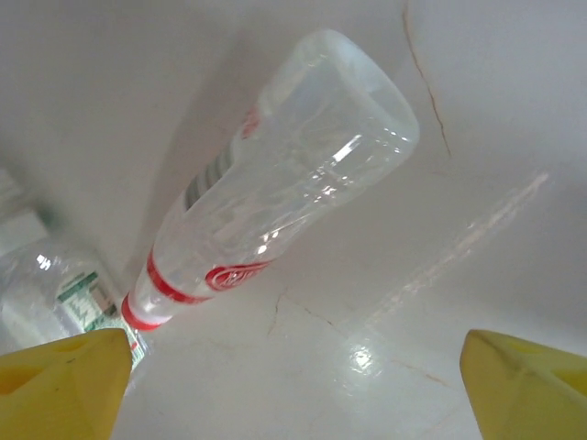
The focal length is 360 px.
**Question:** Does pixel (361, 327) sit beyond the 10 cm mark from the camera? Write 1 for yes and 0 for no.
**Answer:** 1

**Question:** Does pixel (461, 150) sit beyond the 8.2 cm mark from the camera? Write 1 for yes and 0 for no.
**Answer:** 1

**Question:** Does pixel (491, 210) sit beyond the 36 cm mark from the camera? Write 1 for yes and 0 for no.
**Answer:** 0

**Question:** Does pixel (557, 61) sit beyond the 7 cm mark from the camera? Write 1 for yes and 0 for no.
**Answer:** 1

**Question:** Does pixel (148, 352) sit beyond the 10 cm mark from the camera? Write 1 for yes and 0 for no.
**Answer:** 1

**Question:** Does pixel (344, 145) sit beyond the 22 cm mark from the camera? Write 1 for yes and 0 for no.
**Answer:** 0

